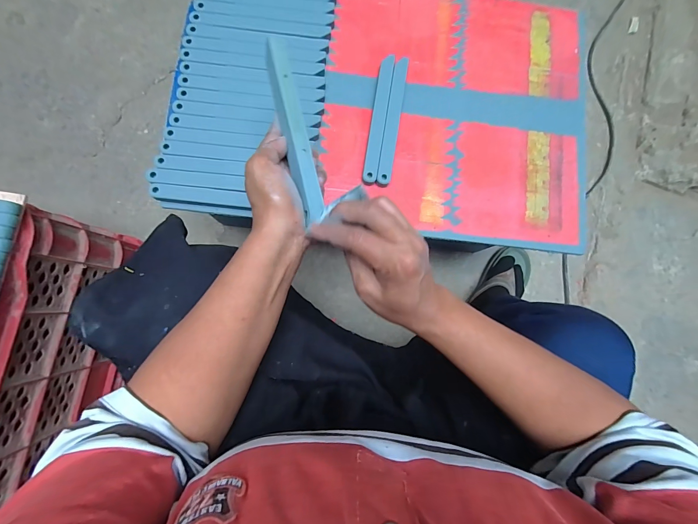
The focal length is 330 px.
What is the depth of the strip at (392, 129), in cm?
47.6
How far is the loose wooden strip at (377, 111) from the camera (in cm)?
47.5
